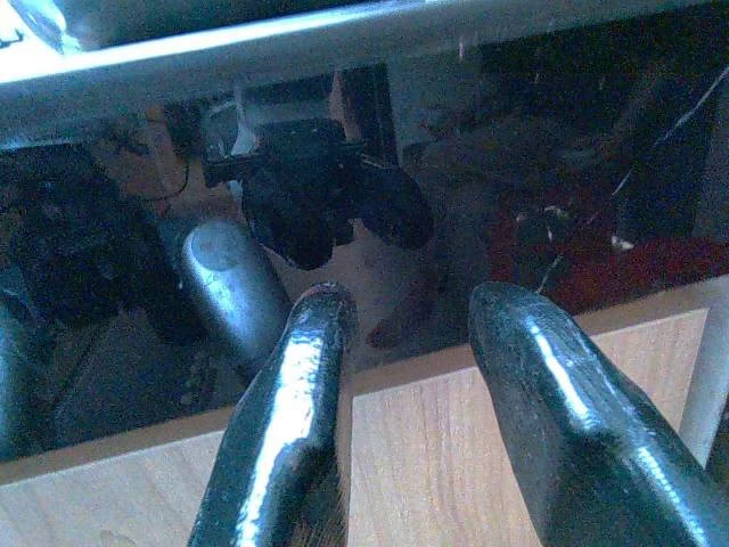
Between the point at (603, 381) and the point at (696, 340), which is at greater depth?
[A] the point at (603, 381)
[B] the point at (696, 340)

B

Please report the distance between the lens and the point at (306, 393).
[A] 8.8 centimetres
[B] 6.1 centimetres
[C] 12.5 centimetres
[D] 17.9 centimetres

B

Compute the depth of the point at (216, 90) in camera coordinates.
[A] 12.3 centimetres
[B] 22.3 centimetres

A

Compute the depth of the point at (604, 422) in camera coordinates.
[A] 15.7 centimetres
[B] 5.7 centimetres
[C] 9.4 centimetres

B

